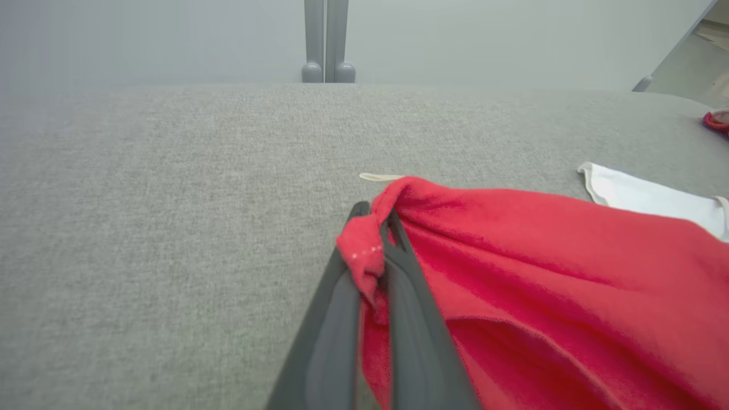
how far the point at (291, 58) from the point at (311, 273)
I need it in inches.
It comes to 20.0 inches.
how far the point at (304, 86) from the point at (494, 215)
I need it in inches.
It comes to 7.5 inches.
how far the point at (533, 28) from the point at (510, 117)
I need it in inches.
It comes to 20.2 inches.
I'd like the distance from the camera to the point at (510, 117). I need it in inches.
The point at (510, 117) sits about 9.6 inches away.
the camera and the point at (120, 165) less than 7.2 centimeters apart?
no
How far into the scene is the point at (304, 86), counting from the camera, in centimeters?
I'd estimate 24.4 centimeters.
